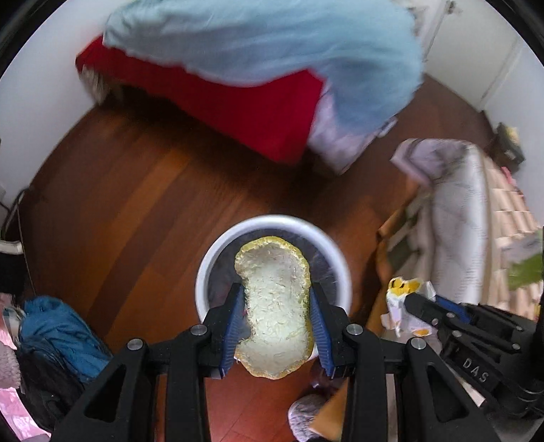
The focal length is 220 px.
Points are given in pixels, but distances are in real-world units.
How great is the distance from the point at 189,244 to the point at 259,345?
58.6cm

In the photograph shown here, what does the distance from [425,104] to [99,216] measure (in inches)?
79.76

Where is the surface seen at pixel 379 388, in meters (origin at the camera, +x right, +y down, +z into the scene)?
(0.031, 0.048, 0.043)

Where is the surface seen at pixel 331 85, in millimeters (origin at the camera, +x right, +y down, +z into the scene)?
(111, -259, 344)

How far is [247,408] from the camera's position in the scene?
0.441m

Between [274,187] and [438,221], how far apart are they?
0.518 meters

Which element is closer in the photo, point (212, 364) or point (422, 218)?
point (212, 364)

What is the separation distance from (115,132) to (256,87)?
87.4 cm

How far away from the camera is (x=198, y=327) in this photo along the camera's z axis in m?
0.075

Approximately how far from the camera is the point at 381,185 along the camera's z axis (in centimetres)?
75.3

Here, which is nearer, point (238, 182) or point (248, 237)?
point (248, 237)

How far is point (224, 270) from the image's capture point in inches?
15.60

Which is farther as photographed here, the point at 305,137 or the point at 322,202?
the point at 322,202

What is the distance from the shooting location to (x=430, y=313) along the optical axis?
123mm

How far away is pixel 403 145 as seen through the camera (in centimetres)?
49.1

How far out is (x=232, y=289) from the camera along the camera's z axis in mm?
109

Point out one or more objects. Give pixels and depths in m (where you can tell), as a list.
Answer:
- red cover [238,108]: 0.567 m
- reddish-brown wooden floor [139,204]: 0.687 m
- crumpled blue garment [57,328]
- lilac-patterned sheet [344,140]: 0.465 m
- pale blue blanket [273,44]: 0.314 m

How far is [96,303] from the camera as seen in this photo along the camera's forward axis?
1.736 feet
